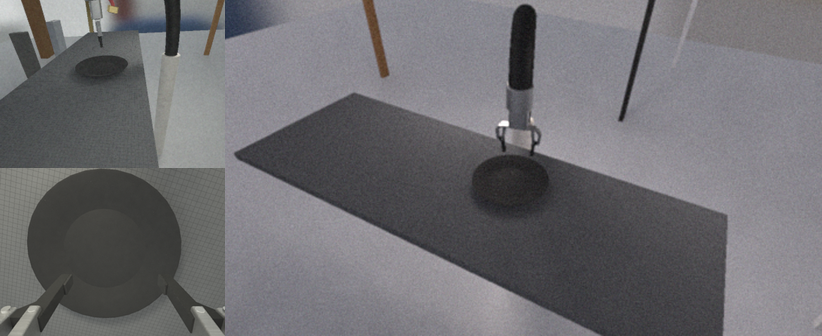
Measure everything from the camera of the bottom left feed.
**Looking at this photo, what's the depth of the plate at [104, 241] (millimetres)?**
238 millimetres.

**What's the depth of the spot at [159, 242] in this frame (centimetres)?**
23 centimetres.

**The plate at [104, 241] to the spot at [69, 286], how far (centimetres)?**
13 centimetres.

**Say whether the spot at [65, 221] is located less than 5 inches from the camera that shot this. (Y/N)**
N.

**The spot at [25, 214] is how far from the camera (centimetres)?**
23 centimetres.

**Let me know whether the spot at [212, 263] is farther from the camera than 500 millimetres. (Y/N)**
N.

